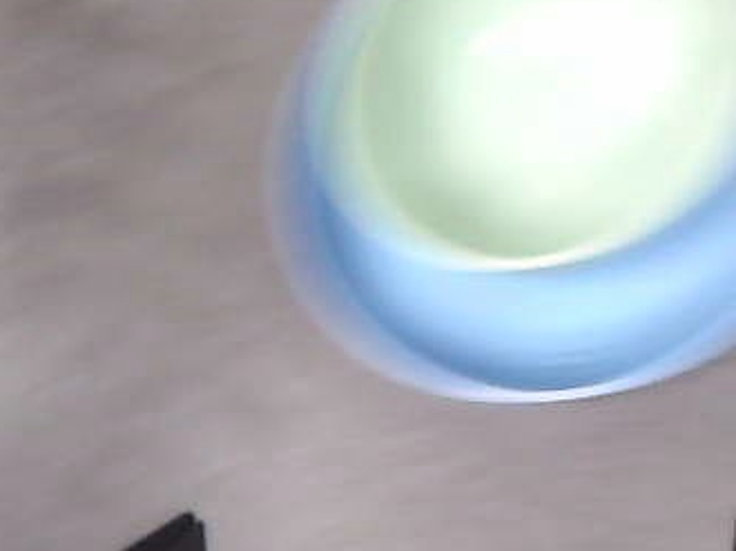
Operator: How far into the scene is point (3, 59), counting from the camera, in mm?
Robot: 476 mm
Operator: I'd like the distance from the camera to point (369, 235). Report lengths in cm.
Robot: 37.3 cm
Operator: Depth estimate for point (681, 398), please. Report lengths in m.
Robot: 0.321 m
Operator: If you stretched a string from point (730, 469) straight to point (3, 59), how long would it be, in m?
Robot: 0.361 m
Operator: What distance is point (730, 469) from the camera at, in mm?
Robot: 308 mm
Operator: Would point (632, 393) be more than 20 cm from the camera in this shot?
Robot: yes
